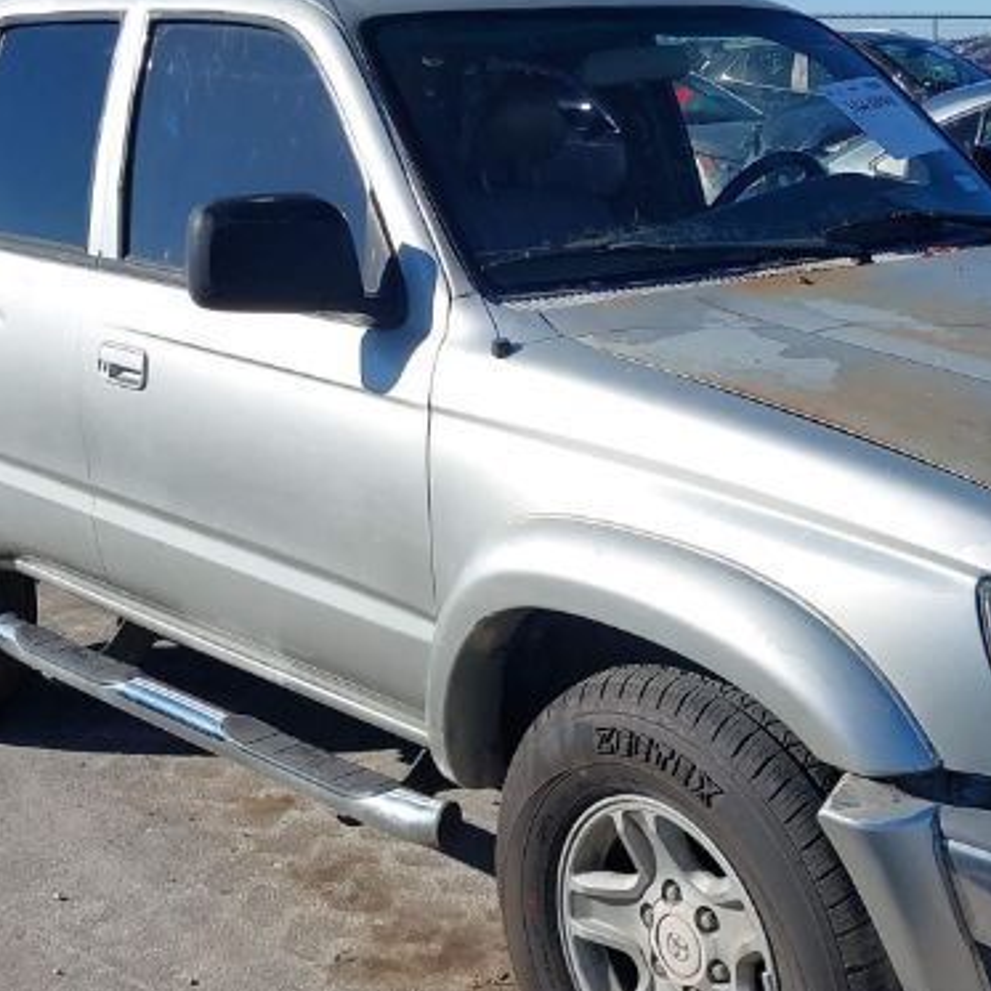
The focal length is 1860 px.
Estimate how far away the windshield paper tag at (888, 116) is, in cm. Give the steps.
Edge pixels: (829, 148), (940, 148)
True size ≈ 26.1 cm
Apparent size = 940 - 829 = 111 px
Distance = focal length × true size / apparent size = 1860 × 26.1 / 111 = 437.4 cm
